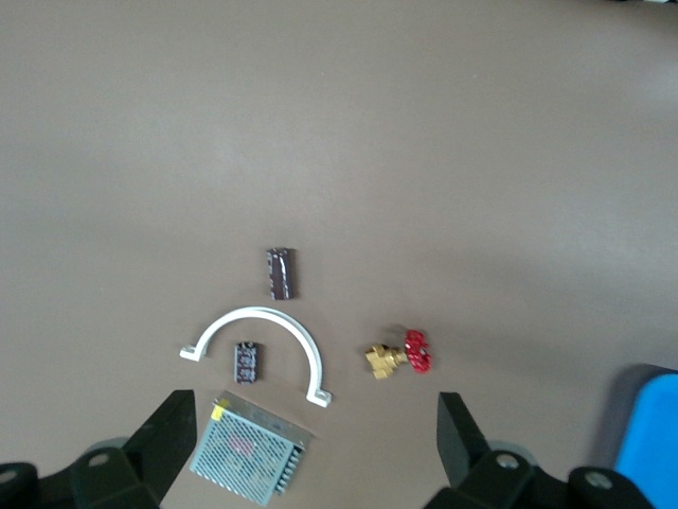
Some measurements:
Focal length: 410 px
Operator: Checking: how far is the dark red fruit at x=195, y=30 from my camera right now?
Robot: The camera can't see the dark red fruit from here.
